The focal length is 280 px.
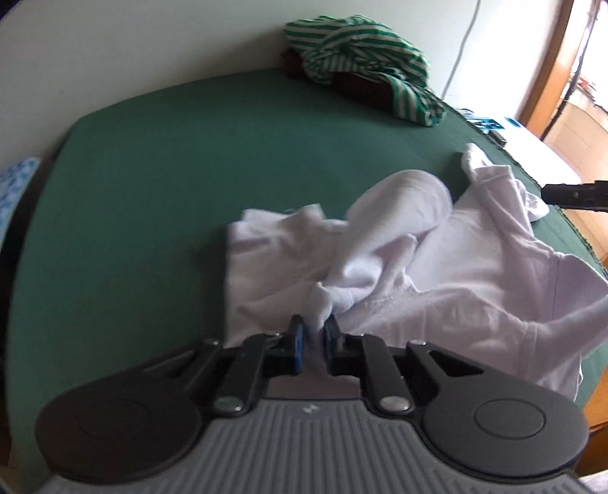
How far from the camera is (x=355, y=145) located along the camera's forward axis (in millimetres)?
359

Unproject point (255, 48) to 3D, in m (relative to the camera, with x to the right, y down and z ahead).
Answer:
(-0.126, -0.442, 0.488)

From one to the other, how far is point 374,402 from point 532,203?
41.0cm

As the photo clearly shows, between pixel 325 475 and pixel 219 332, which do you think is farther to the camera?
pixel 219 332

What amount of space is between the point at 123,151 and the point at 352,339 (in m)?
0.40

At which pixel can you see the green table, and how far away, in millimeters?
[171,171], 298 millimeters

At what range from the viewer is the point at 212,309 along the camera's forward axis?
207mm

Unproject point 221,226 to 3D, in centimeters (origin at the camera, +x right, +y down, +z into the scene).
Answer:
(-8.6, -2.5, 25.5)

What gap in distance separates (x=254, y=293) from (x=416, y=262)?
0.403 feet

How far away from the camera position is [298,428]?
0.05 meters

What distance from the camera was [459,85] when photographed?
2.577 ft

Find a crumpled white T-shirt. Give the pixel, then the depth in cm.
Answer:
(437, 243), 22.2 cm

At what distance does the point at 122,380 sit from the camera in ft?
0.20

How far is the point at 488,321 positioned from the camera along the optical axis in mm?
172

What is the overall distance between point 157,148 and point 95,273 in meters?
0.20

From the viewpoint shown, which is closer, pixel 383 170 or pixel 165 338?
pixel 165 338

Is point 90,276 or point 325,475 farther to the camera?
point 90,276

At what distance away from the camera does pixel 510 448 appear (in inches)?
1.53

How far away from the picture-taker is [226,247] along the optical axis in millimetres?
242
